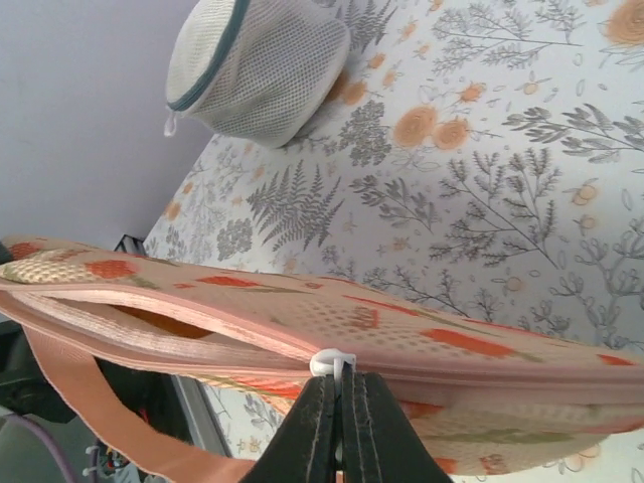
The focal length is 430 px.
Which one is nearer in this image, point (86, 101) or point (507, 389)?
point (507, 389)

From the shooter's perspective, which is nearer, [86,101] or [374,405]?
[374,405]

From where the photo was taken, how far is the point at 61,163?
0.625m

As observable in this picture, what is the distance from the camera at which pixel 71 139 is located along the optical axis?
617mm

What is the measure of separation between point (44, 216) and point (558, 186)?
675 millimetres

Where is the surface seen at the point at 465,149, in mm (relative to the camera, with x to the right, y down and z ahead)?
(110, -70, 326)

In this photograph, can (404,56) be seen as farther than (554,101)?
Yes

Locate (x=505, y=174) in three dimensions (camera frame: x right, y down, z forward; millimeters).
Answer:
(128, -46, 294)

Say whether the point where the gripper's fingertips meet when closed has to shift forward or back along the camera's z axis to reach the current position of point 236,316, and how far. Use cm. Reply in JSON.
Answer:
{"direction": "forward", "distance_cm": 2.0}

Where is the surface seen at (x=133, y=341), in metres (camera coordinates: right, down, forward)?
(-0.059, 0.031, 0.137)

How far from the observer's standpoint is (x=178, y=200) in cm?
64.1

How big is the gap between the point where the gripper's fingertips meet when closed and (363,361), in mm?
9

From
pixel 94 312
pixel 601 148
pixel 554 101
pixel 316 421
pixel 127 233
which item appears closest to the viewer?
pixel 316 421

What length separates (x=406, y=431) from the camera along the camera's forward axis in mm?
66

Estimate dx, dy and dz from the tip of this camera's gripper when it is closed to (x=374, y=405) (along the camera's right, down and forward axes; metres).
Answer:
(0.004, -0.006, -0.020)

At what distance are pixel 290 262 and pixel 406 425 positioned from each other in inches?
13.77

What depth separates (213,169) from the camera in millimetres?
604

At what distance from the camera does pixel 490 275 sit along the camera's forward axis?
0.274 m

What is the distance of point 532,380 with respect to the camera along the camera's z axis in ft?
0.351

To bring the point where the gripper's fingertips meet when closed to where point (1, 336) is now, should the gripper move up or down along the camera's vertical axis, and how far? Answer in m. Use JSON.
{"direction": "down", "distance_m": 0.051}

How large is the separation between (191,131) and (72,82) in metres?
0.169

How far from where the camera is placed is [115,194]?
0.682 metres

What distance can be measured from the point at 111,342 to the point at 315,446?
0.355 feet

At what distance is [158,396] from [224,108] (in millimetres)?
306

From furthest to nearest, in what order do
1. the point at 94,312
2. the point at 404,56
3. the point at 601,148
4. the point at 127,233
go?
the point at 127,233 > the point at 404,56 > the point at 601,148 > the point at 94,312

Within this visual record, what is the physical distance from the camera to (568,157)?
26.9cm

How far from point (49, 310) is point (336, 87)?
15.31 inches
